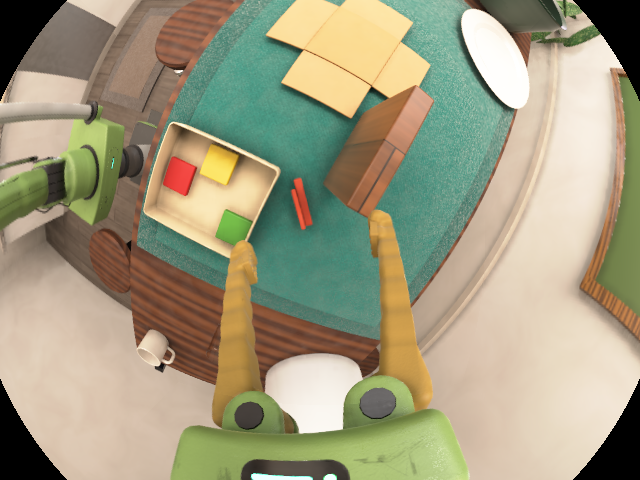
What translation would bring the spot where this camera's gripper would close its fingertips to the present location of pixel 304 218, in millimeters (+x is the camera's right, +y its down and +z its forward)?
(-20, -38, 211)

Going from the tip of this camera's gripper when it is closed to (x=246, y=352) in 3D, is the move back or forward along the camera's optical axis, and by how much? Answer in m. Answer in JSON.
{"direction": "back", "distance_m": 0.105}

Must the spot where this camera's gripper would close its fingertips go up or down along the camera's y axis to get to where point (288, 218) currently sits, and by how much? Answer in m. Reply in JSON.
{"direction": "up", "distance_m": 0.039}

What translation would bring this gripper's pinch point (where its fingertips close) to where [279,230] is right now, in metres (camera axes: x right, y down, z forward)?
(-0.070, -0.017, 0.227)

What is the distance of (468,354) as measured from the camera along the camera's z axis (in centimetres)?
75.1

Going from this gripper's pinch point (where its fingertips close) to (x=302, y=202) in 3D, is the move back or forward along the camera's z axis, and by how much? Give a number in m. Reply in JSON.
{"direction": "forward", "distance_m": 0.199}

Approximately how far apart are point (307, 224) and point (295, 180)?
85 mm

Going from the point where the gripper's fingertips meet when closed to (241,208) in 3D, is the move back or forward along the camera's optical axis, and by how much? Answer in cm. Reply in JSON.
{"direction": "forward", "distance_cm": 19.8}

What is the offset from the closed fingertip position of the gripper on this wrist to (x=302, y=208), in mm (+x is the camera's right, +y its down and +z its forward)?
(-24, -55, 203)

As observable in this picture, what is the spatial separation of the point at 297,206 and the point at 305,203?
21 mm

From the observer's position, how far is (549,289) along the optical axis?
492 mm

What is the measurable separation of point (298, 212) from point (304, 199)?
0.03 metres

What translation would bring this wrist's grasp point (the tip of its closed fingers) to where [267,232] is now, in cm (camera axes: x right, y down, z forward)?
(-9.4, -1.3, 22.6)

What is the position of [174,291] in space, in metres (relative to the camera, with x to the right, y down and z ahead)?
(-0.382, 0.135, 0.448)

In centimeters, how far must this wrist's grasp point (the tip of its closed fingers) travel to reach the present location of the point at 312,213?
22.8

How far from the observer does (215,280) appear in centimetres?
43.3

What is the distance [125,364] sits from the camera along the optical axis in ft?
3.47

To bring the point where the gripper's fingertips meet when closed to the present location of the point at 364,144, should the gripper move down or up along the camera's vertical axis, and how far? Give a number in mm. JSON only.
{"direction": "up", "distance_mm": 118}

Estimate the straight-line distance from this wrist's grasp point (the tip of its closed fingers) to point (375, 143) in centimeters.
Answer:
12.7

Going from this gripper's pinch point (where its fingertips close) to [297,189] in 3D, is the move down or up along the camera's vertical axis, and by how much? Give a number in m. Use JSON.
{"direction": "up", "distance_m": 0.088}
